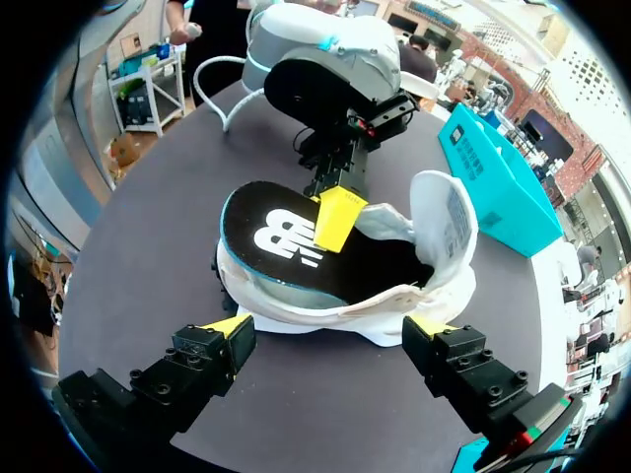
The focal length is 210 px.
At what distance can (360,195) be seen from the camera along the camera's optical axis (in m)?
0.13

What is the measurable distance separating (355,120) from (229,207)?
108 millimetres

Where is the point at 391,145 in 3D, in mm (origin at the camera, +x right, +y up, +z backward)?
(136, 213, -408)

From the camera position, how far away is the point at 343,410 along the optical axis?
0.16m

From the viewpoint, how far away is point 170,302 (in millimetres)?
170

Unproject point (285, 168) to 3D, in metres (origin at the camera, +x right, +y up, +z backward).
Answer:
(-0.068, 0.111, -0.297)

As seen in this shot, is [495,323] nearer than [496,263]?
Yes

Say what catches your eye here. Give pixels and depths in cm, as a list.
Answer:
- shoe [324,315]: 12.5 cm
- insole [295,246]: 12.0 cm
- tongue [450,211]: 11.0 cm

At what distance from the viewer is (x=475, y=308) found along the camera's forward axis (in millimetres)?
259

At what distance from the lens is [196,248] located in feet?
0.68

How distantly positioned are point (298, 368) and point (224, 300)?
103 millimetres

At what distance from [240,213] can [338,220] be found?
6.0 cm

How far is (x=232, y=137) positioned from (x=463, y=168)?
1.597 ft

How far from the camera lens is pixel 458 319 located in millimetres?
243

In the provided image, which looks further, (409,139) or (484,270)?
(409,139)

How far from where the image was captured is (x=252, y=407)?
145 millimetres

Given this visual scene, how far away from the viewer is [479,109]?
328.7 centimetres

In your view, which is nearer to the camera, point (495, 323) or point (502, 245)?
point (495, 323)
